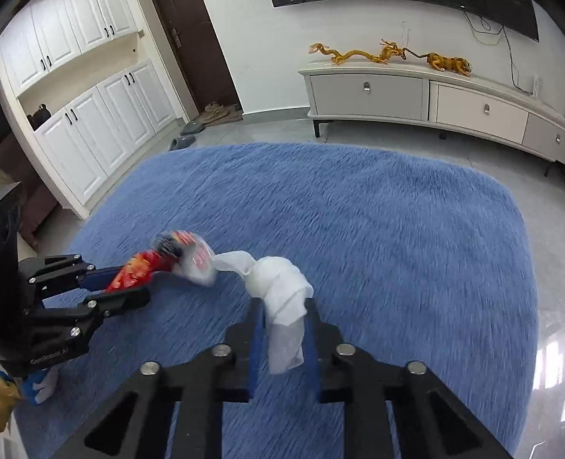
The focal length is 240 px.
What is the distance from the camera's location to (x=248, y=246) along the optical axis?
0.578 feet

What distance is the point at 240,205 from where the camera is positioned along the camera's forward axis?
0.21 meters

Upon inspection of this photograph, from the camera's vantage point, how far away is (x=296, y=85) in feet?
4.32

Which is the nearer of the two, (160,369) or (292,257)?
(160,369)

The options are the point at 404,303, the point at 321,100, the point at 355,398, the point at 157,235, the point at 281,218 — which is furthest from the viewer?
the point at 321,100

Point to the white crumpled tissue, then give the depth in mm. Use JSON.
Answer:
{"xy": [282, 285], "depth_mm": 118}

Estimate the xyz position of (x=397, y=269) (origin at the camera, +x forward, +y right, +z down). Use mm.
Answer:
(133, 72, 24)

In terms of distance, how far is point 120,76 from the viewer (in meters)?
1.47

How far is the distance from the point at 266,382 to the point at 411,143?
50.15 inches

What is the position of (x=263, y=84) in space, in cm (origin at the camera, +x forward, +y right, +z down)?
(137.7, -12.9, -98.7)

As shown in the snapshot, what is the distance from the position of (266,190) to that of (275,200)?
0.060ft

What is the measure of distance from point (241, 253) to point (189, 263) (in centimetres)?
4.3

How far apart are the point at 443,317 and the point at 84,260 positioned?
1.295 feet

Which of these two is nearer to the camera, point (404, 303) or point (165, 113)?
point (404, 303)

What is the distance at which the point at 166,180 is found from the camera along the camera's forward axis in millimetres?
298

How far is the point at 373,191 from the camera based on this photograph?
0.593ft

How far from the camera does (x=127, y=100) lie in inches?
63.92

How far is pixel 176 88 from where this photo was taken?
6.466ft
